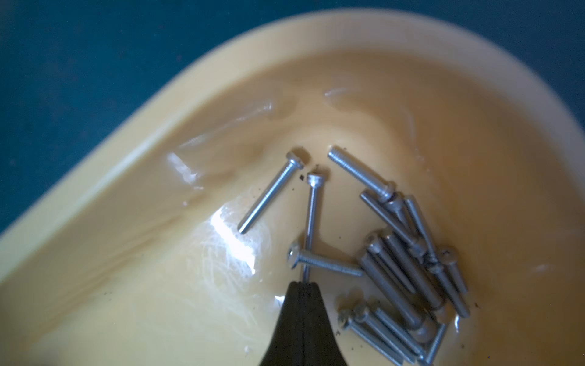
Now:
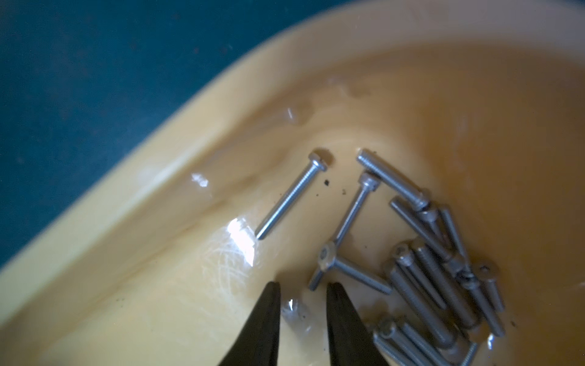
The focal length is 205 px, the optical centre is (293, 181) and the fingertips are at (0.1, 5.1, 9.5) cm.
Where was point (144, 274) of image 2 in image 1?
[130, 270]
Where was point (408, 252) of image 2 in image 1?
[377, 240]
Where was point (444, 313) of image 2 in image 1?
[414, 297]
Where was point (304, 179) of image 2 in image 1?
[282, 176]
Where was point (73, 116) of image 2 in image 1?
[63, 119]
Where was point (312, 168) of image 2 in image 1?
[289, 166]
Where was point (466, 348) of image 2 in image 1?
[435, 329]
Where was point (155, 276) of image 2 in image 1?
[140, 271]
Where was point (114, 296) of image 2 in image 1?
[101, 289]
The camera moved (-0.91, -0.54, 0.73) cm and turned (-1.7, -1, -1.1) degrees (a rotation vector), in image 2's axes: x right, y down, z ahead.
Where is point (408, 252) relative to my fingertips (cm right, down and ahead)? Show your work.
In image 1: (377, 240)
Lens distortion: small
With the camera's turn undone = (377, 240) rotated by (1.7, 1, 1.1) degrees = (379, 235)
Shift in x = 379 - 408 = -29 px
Pixels from centre = 379 - 293 = 86 px
Depth = (focal length × move right - pixels from centre × move ahead) / shift = (205 × (-0.91) - 86 × 0.73) / (-29) = (-186.55 - 62.78) / (-29) = -249.33 / (-29) = 8.6 cm
Right of the camera ≈ 4.8 cm
Down from the camera ≈ 2.8 cm
From the fingertips = (right, down, depth) - fingertips = (4.8, 2.8, 8.6) - (0.1, 5.1, 9.5) = (4.7, -2.3, -0.9) cm
Between the fingers? no
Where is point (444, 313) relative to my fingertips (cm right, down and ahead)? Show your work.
In image 1: (414, 297)
Lens distortion: small
With the camera's turn undone = (414, 297) rotated by (1.7, 1, 1.1) degrees = (415, 293)
Shift in x = 415 - 444 = -29 px
Pixels from centre = 415 - 293 = 122 px
Depth = (focal length × move right - pixels from centre × move ahead) / shift = (205 × (-0.91) - 122 × 0.73) / (-29) = (-186.55 - 89.06) / (-29) = -275.61 / (-29) = 9.5 cm
Right of the camera ≈ 7.0 cm
Down from the camera ≈ 5.7 cm
From the fingertips = (right, down, depth) - fingertips = (7.0, 5.7, 9.5) - (0.1, 5.1, 9.5) = (6.9, 0.6, 0.0) cm
Between the fingers? no
